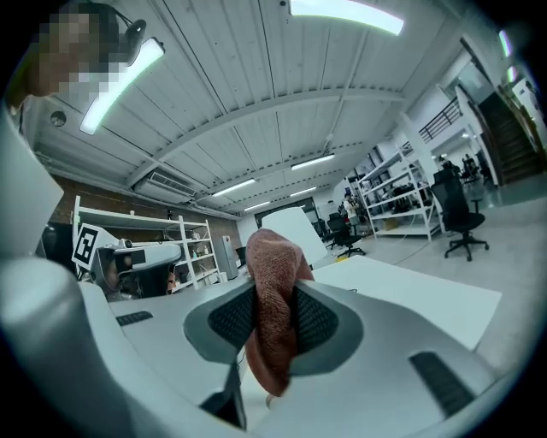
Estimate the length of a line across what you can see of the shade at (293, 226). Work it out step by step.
True size ≈ 20.7 cm
Edges: (274, 212), (326, 252)
Size in pixels = √((326 − 274)² + (252 − 212)²) = 66 px
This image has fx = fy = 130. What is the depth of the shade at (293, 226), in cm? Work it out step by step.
Depth = focal length × true size ÷ size in pixels = 130 × 20.7 ÷ 66 = 40.8 cm
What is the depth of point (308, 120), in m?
2.086
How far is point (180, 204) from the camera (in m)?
3.293
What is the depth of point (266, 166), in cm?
342.4
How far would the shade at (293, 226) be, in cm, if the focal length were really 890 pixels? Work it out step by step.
Depth = focal length × true size ÷ size in pixels = 890 × 20.7 ÷ 66 = 279.1 cm
